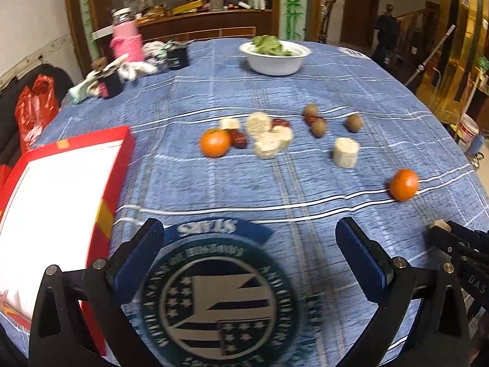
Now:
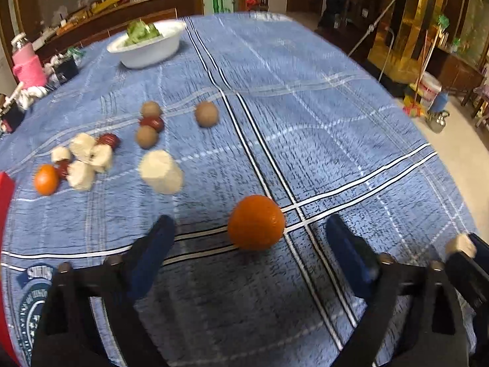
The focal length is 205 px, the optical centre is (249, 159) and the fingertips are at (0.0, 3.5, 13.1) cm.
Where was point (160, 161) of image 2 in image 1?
[351, 144]
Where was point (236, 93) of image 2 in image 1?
[363, 113]
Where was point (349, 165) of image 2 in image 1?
[431, 167]
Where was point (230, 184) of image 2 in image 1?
[379, 167]
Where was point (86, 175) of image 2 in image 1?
[278, 146]
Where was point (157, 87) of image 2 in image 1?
[304, 94]
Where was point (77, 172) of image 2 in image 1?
[268, 141]
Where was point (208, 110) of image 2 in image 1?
[358, 120]
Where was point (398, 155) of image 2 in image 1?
[454, 167]
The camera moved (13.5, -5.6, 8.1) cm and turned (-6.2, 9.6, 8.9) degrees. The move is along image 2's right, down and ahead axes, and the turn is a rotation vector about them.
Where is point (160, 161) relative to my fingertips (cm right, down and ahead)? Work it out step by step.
Same point in image 1: (351, 144)
Lens distortion: too large to triangulate
Depth ≈ 13.8 cm
Right of the camera ≈ -6.4 cm
Down from the camera ≈ 0.2 cm
Offset = (right, down, depth) − fingertips = (-6.4, 0.2, 13.8) − (0.0, 3.5, 13.1) = (-6.4, -3.3, 0.7) cm
Would the fingertips close on that exact spot? no
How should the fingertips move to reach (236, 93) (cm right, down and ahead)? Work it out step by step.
Same point in image 1: (363, 113)
Lens distortion: too large to triangulate
Depth ≈ 22.5 cm
Right of the camera ≈ -1.5 cm
Down from the camera ≈ -7.4 cm
Offset = (right, down, depth) − fingertips = (-1.5, -7.4, 22.5) − (0.0, 3.5, 13.1) = (-1.5, -10.9, 9.4) cm
Would the fingertips close on that exact spot? no
